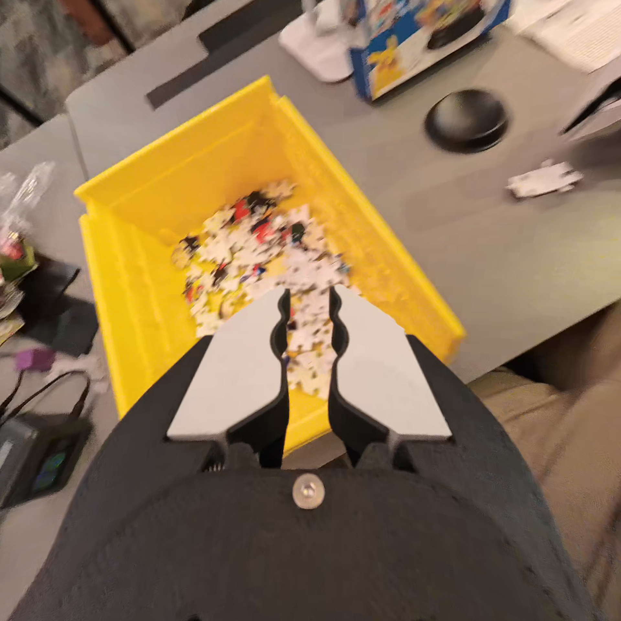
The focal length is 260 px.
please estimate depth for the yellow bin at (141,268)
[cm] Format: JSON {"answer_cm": 26.7}
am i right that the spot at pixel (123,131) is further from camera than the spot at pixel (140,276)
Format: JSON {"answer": true}
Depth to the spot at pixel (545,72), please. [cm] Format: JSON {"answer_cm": 30.2}
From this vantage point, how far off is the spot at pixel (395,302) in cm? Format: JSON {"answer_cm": 20.4}
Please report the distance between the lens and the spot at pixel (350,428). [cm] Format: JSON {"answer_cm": 7.0}
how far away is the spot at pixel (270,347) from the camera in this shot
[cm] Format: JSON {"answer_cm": 8.8}
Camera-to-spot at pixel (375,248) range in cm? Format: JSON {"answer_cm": 19.3}
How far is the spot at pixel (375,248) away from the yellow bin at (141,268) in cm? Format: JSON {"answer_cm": 23.4}
